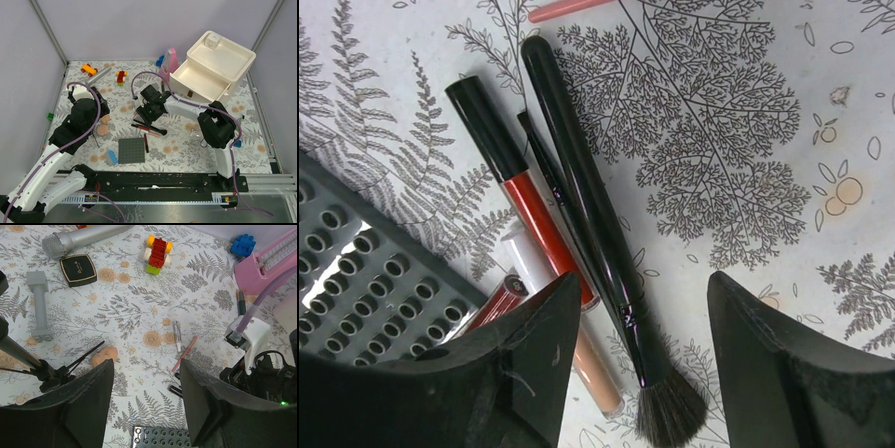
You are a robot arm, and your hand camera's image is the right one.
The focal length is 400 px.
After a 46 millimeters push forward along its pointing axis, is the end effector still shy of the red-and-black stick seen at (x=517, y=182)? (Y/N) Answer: N
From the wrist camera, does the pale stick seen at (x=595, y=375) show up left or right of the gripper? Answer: Left
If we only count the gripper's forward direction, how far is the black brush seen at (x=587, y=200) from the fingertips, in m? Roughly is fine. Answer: ~0.03 meters
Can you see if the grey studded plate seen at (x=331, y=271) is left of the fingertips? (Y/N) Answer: Y
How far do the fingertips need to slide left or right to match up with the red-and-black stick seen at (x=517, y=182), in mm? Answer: Left: 49 millimeters
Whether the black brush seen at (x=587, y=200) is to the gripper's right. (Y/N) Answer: N
